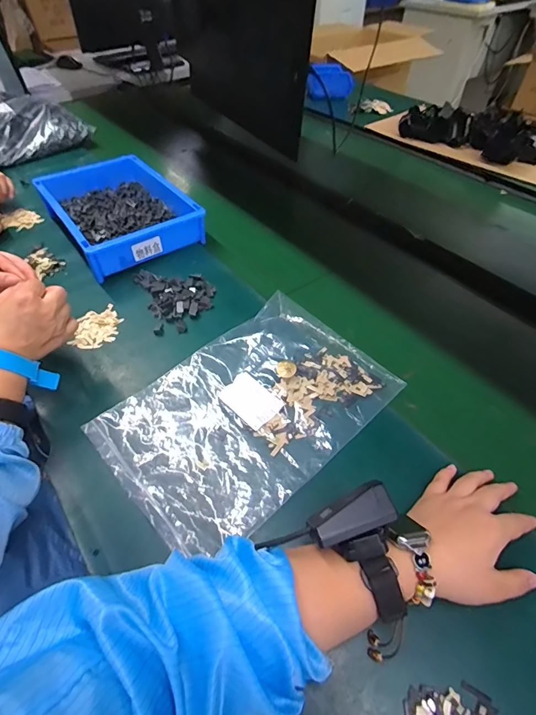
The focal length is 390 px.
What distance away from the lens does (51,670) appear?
21.1 centimetres

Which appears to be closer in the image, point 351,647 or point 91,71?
point 351,647

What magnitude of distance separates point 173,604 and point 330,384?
294mm

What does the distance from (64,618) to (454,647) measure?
0.304 metres

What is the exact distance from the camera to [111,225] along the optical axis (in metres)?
0.707

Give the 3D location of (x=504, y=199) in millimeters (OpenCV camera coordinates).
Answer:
(519, -347, 846)

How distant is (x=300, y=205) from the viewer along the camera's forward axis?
0.951m

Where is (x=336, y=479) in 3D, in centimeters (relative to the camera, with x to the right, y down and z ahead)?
(7.2, 12.9, 40.8)

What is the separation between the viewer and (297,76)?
30.41 inches

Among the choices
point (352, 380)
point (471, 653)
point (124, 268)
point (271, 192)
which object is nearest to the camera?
point (471, 653)

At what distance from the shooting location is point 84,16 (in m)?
1.353

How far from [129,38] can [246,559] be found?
190.6 cm

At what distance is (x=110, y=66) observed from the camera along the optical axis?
159.2 cm

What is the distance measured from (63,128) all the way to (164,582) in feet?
3.634

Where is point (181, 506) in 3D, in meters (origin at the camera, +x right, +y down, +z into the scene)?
(-0.089, 0.153, 0.394)

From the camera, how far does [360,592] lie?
292 mm

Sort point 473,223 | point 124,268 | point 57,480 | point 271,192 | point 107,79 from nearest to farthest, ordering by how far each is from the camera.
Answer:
point 57,480 → point 124,268 → point 473,223 → point 271,192 → point 107,79

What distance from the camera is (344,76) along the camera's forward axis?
1.266 metres

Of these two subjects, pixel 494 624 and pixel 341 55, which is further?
pixel 341 55

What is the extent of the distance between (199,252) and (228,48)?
0.531 m

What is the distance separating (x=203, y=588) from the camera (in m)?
0.274

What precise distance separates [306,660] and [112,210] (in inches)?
29.72

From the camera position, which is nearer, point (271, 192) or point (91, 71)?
point (271, 192)
